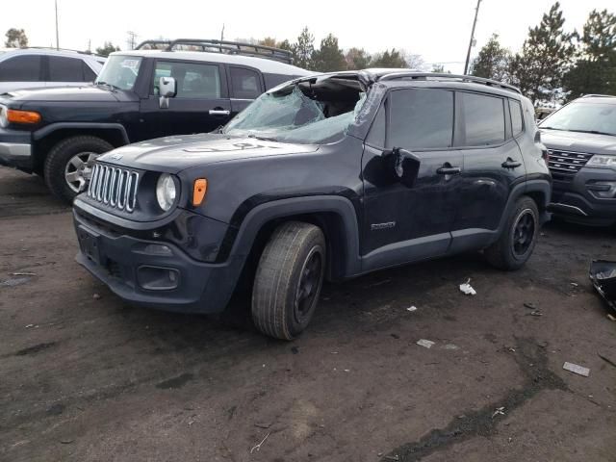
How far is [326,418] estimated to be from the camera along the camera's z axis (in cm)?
258

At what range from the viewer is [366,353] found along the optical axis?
3.27 metres

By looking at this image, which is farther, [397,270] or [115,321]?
[397,270]

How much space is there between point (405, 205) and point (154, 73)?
4.39 meters

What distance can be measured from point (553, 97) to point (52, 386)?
133ft

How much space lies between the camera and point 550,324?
396 cm

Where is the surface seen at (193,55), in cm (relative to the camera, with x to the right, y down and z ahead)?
(-158, -243, 680)

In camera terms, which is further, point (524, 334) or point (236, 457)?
point (524, 334)

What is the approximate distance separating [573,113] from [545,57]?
32.4 metres

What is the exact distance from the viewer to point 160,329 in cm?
335

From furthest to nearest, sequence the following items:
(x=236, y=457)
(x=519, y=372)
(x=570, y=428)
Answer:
(x=519, y=372) → (x=570, y=428) → (x=236, y=457)

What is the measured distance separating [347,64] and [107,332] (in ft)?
178

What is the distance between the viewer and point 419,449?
7.89ft

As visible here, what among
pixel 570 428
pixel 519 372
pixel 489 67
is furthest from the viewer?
pixel 489 67

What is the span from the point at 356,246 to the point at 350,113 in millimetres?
1035

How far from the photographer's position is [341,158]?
11.0ft

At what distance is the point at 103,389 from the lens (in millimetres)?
2678

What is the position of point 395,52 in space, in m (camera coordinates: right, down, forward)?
(8.10, -16.60, 45.75)

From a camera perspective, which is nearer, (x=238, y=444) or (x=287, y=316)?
(x=238, y=444)

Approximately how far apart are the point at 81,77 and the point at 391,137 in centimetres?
792

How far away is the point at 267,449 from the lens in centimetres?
232

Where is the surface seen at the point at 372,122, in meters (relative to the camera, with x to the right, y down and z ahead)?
(0.47, -0.79, 3.58)

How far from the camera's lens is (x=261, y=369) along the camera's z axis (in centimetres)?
299
